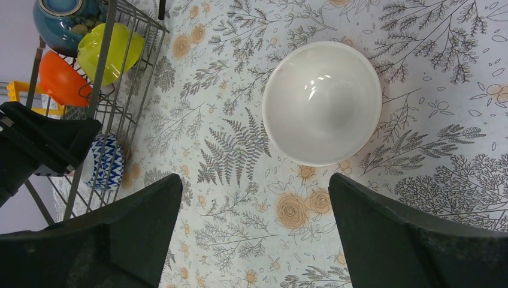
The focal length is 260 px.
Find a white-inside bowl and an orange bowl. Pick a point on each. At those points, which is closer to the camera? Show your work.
White-inside bowl: pixel (321, 97), depth ≈ 29.2 cm
Orange bowl: pixel (64, 84), depth ≈ 44.3 cm
Depths: 29.2 < 44.3
Answer: white-inside bowl
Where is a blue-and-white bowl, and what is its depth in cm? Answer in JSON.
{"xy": [111, 163], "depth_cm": 45.8}
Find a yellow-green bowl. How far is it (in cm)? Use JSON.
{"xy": [88, 47], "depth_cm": 38.4}
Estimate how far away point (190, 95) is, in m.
0.417
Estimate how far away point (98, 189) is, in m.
0.476
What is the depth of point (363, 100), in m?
0.258
